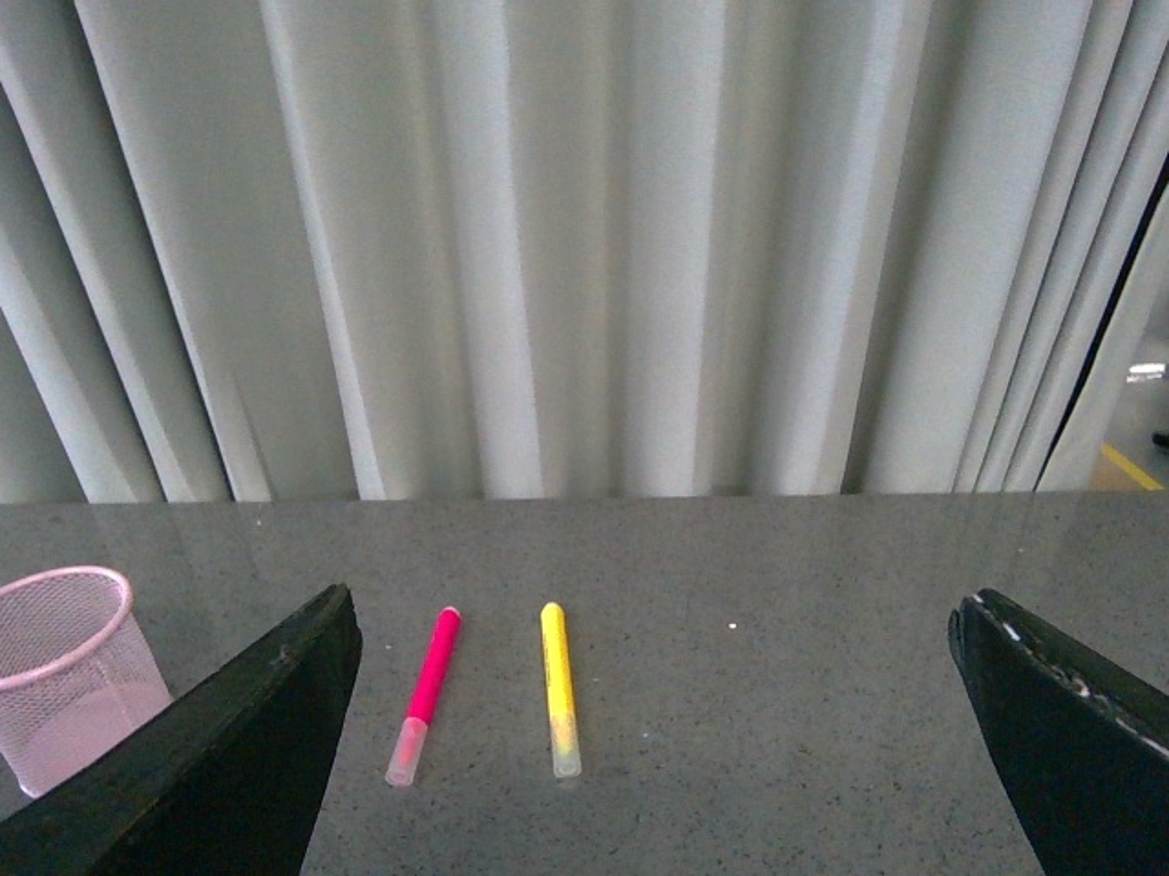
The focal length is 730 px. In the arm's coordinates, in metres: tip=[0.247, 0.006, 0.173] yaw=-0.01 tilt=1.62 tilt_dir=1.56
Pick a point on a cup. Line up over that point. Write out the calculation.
Cup: pixel (83, 683)
Where the gripper would land: below the image
Offset right in the image ≈ -0.261 m
Offset up in the image ≈ 0.183 m
Image right, in the arm's axes = (cos(yaw), sin(yaw)) = (cos(-0.01), sin(-0.01)) = (1.000, -0.010)
Image up, in the arm's axes = (-sin(yaw), cos(yaw)) = (0.010, 1.000)
Move = offset right · image right + offset up · image up = -0.261 · (1.000, -0.010) + 0.183 · (0.010, 1.000) = (-0.259, 0.186) m
Target = tip + move = (0.247, 0.006) + (-0.259, 0.186) = (-0.012, 0.192) m
Distance to move = √((-0.259)² + 0.186²) = 0.319 m
Already lined up (within 0.02 m)? 0.319 ≥ 0.02, so no
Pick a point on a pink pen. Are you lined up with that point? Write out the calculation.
Pink pen: pixel (411, 734)
Where the gripper would land: below the image
Offset right in the image ≈ -0.117 m
Offset up in the image ≈ 0.222 m
Image right, in the arm's axes = (cos(yaw), sin(yaw)) = (cos(-0.01), sin(-0.01)) = (1.000, -0.010)
Image up, in the arm's axes = (-sin(yaw), cos(yaw)) = (0.010, 1.000)
Move = offset right · image right + offset up · image up = -0.117 · (1.000, -0.010) + 0.222 · (0.010, 1.000) = (-0.115, 0.223) m
Target = tip + move = (0.247, 0.006) + (-0.115, 0.223) = (0.132, 0.229) m
Distance to move = √((-0.115)² + 0.223²) = 0.251 m
Lined up (within 0.02 m)? 0.251 ≥ 0.02, so no
